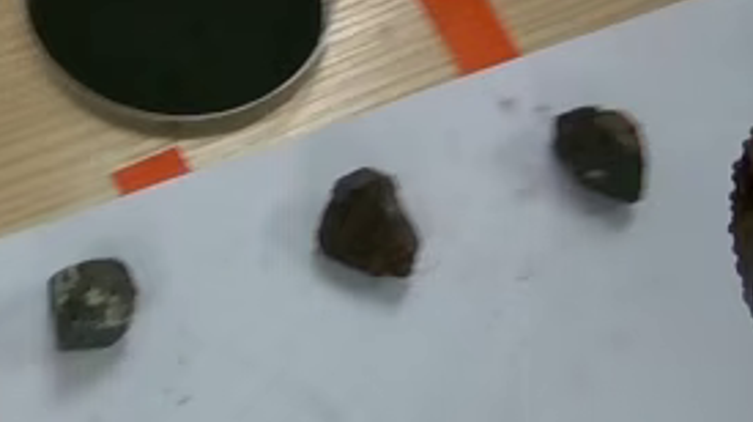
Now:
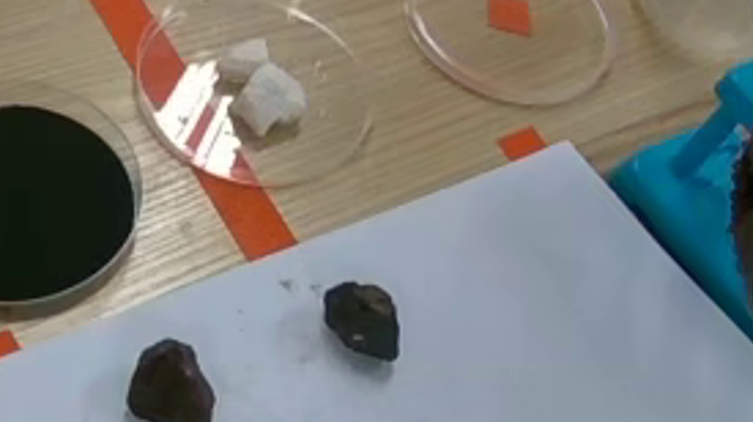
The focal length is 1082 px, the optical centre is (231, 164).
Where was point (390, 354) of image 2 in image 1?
[632, 195]
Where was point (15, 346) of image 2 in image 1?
[185, 168]
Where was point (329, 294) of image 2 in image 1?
[561, 120]
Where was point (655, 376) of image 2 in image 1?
out of view
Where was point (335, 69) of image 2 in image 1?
out of view
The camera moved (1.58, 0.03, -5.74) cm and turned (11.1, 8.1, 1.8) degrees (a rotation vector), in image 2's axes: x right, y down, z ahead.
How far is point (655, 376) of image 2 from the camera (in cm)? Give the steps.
In image 1: out of view, so can't triangulate
Depth ≈ 36.5 cm
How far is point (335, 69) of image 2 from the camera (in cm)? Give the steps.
In image 1: out of view, so can't triangulate
Depth ≈ 42.6 cm
